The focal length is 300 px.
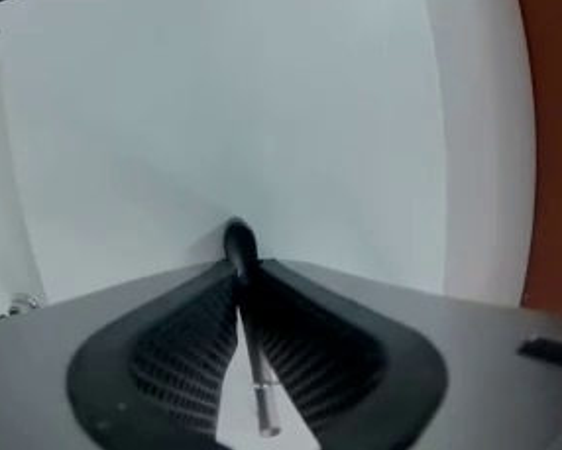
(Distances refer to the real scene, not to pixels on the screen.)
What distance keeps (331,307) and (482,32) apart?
142 millimetres

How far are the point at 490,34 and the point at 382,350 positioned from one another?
14.9 cm

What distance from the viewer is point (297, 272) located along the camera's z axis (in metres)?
0.11

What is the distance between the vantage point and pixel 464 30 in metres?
0.11

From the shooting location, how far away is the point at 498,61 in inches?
4.71

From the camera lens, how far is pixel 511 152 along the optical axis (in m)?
0.14

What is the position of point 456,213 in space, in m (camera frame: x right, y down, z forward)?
(0.088, -0.001, 0.145)

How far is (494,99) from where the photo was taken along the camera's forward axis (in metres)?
0.13

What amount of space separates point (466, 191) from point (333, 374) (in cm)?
11.0

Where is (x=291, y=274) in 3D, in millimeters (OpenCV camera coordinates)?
(4, 17, 108)

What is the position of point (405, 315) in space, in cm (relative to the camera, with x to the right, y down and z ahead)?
(3.1, 2.4, 7.7)

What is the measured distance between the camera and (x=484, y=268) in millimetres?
162

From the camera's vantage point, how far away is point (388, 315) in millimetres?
78

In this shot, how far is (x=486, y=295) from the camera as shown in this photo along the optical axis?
17.0 cm

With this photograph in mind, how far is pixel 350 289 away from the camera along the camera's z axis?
0.09m
